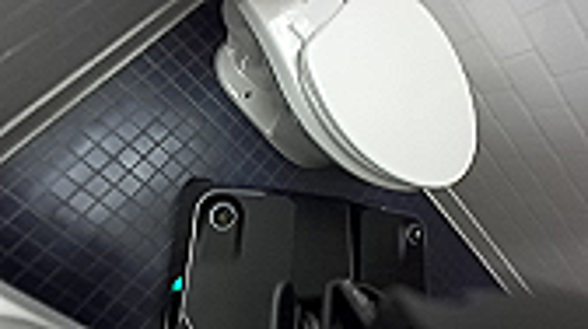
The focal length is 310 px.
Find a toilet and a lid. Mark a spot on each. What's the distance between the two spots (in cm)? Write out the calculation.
Toilet: at (341, 78), depth ≈ 58.5 cm
Lid: at (383, 75), depth ≈ 61.3 cm
Offset across the image ≈ 8.8 cm
Depth offset = 61.3 - 58.5 = 2.8 cm
Total distance = √(offset across the image² + depth offset²) = √(8.8² + 2.8²) = 9.2 cm
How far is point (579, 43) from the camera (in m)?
0.573
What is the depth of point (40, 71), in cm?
63.4
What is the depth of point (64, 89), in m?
0.765
